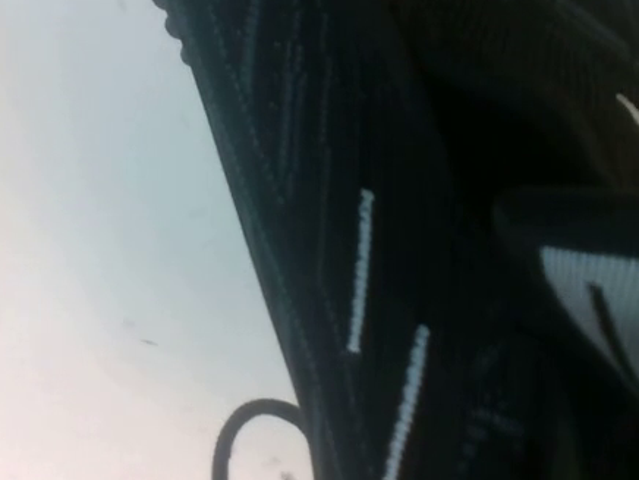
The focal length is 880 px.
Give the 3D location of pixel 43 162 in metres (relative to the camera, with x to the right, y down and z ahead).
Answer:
(-0.115, -0.032, 0.362)

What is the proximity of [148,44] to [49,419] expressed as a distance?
0.159 meters

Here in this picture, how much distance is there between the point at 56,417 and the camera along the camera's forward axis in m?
0.346

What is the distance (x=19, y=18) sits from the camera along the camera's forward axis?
373mm

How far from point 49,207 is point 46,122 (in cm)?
3.6

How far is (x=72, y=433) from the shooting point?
0.345 metres

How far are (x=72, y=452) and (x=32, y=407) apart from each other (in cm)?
2.4

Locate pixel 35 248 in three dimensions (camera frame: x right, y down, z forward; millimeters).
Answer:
(-116, 4, 356)

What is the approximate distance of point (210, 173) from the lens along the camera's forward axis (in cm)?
36.1

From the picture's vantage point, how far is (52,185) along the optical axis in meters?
0.361

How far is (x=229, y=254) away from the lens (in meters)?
0.355

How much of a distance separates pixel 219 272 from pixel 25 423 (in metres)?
0.097

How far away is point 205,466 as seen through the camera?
34.3 cm

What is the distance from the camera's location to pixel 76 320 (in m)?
0.352

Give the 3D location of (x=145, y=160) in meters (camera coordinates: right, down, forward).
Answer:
(-0.072, -0.033, 0.362)

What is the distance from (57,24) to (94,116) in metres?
0.044

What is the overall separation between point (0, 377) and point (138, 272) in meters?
0.069

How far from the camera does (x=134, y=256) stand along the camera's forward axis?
0.356m
